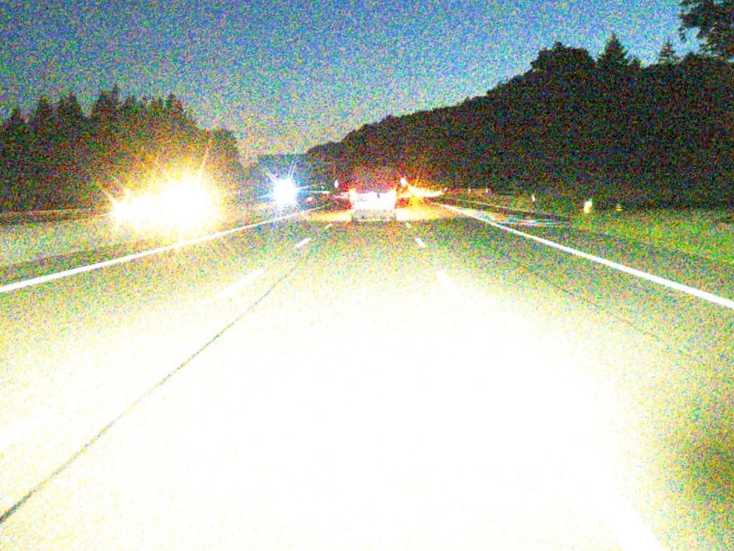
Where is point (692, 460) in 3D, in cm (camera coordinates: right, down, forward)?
(196, 106, 793)

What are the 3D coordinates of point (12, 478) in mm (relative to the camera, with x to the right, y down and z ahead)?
(-1958, 1062, 7354)

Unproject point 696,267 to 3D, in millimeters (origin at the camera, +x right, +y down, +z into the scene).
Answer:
(6817, -154, 27066)

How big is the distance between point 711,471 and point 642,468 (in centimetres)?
39

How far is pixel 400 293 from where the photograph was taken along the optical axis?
20.6 m

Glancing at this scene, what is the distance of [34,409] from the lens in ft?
31.8

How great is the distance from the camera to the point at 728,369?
12.0 meters

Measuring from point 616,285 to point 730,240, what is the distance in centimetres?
884

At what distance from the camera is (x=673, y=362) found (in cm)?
1252

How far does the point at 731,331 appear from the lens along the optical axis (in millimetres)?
15238

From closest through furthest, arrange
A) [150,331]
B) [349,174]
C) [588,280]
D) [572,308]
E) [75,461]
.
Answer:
[75,461], [150,331], [572,308], [588,280], [349,174]

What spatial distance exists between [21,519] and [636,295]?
15322 millimetres

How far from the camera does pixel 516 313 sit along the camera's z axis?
57.5ft

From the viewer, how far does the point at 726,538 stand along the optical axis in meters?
6.06

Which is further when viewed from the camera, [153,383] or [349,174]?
[349,174]

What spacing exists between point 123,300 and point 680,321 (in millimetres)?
7987

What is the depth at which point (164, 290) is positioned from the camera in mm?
21169

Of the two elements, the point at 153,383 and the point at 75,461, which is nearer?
the point at 75,461

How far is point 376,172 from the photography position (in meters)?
56.6

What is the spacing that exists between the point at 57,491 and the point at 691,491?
3411 millimetres

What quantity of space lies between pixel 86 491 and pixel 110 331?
814 centimetres

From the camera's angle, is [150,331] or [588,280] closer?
[150,331]

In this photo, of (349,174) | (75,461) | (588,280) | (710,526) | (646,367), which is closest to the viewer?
(710,526)
